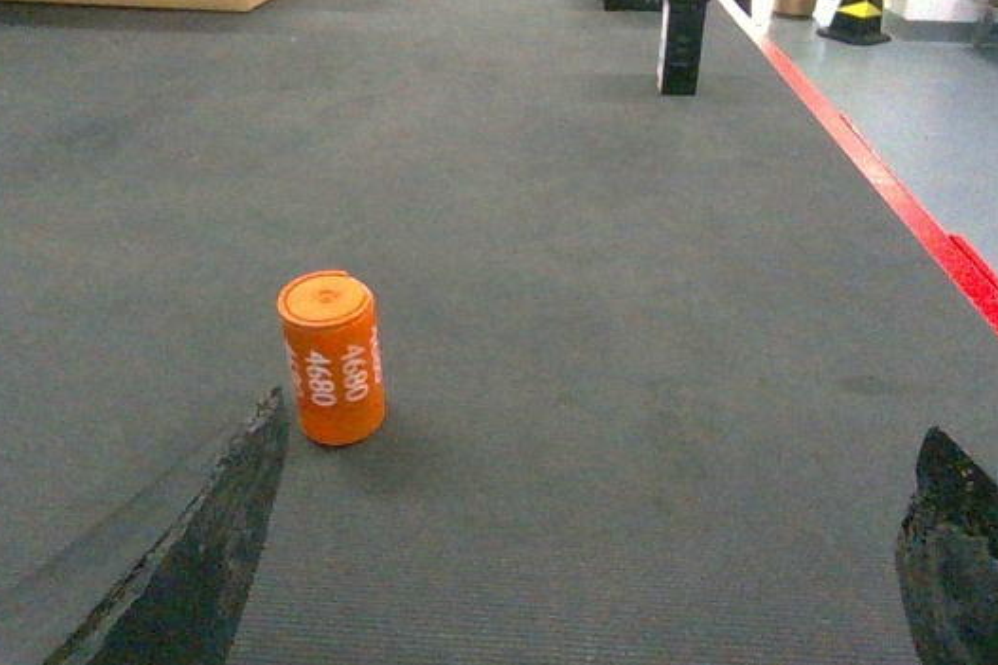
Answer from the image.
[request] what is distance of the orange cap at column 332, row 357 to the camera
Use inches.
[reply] 14.2 in
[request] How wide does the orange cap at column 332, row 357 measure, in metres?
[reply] 0.043 m
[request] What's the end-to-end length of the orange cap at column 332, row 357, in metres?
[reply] 0.091 m
